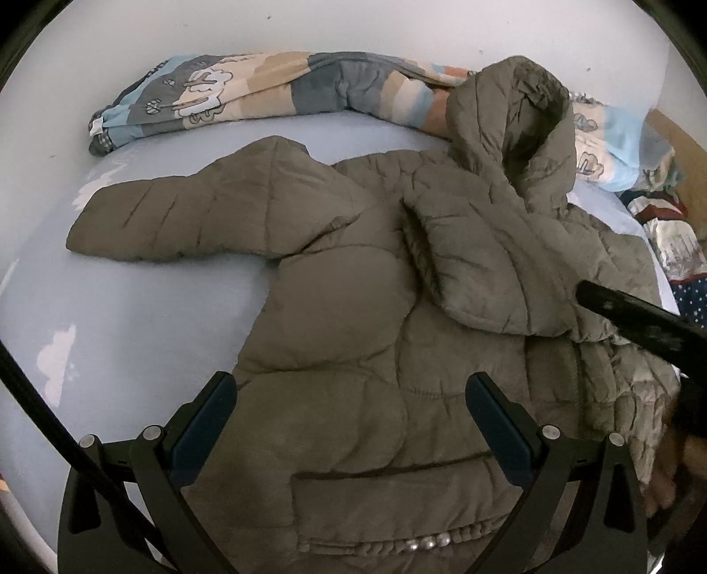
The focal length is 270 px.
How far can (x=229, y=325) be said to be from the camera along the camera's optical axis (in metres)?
0.208

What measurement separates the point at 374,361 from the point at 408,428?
46mm

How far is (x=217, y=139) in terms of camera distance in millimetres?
403

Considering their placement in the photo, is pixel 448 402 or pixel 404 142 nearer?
pixel 448 402

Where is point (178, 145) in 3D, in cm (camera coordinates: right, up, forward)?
(-34.8, 30.3, 40.2)

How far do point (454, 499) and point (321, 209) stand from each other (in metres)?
0.225

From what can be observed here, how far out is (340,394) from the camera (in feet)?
0.499

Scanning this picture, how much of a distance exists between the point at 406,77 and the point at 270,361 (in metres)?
0.514

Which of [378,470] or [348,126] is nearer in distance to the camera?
[378,470]

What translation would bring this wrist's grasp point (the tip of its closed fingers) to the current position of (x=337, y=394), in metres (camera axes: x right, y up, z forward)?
(-0.008, -0.023, 0.021)

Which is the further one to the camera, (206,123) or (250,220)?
(206,123)

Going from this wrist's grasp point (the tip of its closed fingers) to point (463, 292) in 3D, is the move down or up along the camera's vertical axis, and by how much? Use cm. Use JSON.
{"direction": "up", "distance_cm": 3.6}

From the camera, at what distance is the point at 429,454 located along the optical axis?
0.134m

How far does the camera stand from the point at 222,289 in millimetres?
227

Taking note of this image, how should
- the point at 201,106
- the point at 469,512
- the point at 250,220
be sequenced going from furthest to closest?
the point at 201,106 → the point at 250,220 → the point at 469,512

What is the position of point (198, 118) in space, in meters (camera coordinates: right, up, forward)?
(-0.326, 0.377, 0.417)

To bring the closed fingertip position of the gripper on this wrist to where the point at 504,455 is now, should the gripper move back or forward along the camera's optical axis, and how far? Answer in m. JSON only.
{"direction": "back", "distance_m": 0.063}

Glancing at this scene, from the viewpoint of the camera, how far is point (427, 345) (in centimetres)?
16.3

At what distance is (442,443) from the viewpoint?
0.445 ft

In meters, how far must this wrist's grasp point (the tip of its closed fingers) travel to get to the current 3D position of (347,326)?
0.041

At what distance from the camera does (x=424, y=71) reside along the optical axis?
380mm

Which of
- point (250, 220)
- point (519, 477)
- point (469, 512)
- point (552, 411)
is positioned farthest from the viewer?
point (250, 220)

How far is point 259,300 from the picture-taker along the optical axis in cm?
22.3

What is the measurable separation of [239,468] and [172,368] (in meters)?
0.112

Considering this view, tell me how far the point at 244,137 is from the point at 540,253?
48.1 centimetres

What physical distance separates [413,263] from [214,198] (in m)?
0.196

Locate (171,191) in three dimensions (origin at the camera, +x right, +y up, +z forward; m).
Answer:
(-0.215, 0.124, 0.255)
